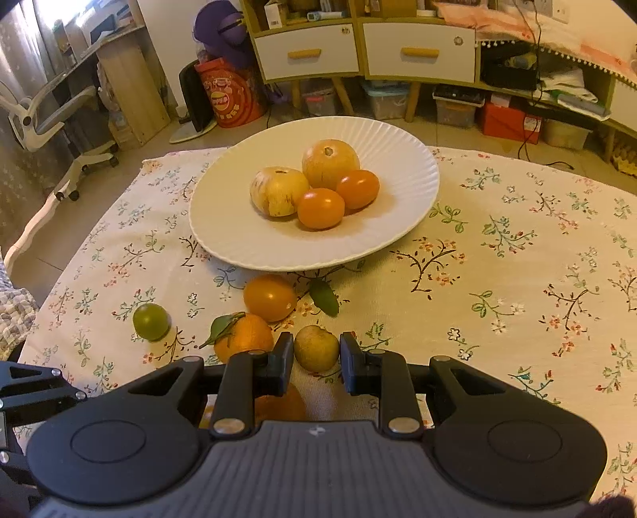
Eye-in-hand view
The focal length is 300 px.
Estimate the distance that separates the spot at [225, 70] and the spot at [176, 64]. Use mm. Roughly 551 millimeters.
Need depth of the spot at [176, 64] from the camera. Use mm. The spot at [176, 64] sits about 1209 millimeters away.
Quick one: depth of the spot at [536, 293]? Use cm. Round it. Depth: 17 centimeters.
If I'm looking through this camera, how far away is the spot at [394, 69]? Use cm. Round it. 79 centimeters.
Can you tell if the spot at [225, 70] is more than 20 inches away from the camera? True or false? True.
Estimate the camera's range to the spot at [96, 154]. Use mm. That's 1355 millimeters.
